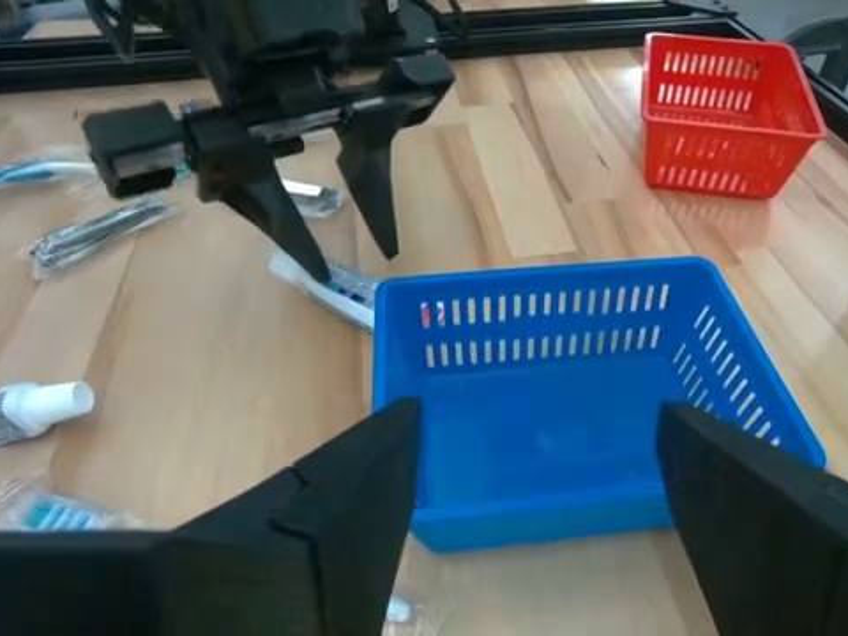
(1) Would you need to subtract from the tube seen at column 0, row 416's x-coordinate to reach the centre's x?
Solution: No
(2) Sweeping sideways from the photo's centre, which direction gets you to the tube before you hit the edge, left or right?
Solution: Left
